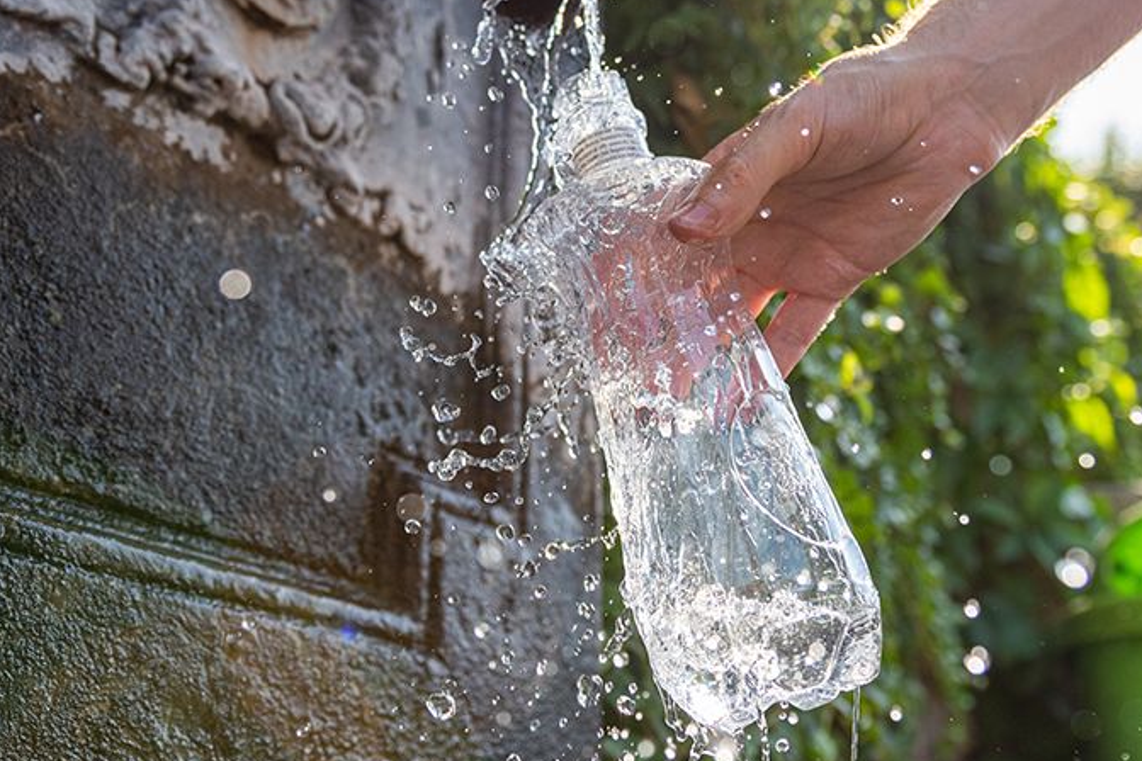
Tell me: the surface at (457, 133) or the clear plastic bottle at (694, 432), which is nearer the camera? Tell me briefly. Answer: Should be the clear plastic bottle at (694, 432).
At what distance from the camera does the surface at (252, 77) appear? Tell me briefly. Answer: Depth: 66.9 cm.
How far into the scene is the surface at (175, 184), counting from the camera? Tell me briefly. Answer: 63.8 cm, roughly.
How far back from the lens is the surface at (733, 656)? Answer in a sentence. Answer: The depth is 59.6 cm.
Let me check the distance from the clear plastic bottle at (694, 432) to the surface at (457, 133). Answer in a sentence. Answer: I get 21.1 cm.
For the log: distance between the surface at (175, 184) and the surface at (252, 77)? Tell me briefly. Answer: Around 5.5 cm, point to point.
